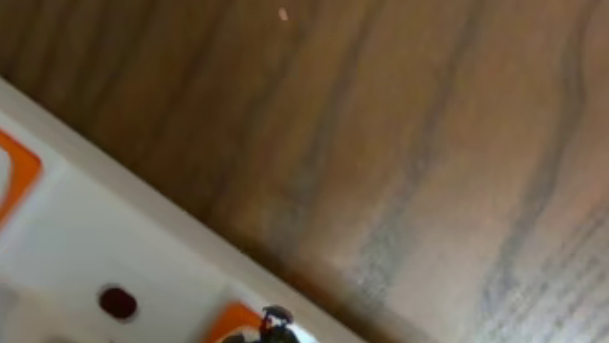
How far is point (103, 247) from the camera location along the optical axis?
0.096 meters

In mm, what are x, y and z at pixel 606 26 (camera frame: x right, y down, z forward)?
(54, -26, 114)

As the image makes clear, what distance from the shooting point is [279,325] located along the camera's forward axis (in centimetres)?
10.3

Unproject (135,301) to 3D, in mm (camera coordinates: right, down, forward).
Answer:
(-28, 22, 97)

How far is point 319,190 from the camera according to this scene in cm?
11.7

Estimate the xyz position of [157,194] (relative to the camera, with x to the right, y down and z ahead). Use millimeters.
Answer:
(-28, 4, 111)

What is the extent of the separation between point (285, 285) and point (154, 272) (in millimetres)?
29

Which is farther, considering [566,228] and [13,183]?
[566,228]

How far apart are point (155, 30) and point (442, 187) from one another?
2.46 inches

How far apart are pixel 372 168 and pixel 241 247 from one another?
0.099ft

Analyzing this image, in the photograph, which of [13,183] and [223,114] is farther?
[223,114]

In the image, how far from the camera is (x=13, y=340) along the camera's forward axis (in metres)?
0.070

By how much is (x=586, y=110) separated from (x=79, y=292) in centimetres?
9.8

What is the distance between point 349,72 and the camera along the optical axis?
4.45 inches

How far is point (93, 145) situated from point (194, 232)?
0.027m

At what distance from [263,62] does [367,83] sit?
0.78 inches

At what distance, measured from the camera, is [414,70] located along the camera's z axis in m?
0.114

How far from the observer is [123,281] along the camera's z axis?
9.6 centimetres

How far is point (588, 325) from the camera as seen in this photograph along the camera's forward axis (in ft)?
0.412

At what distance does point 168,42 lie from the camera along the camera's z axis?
11.0 cm
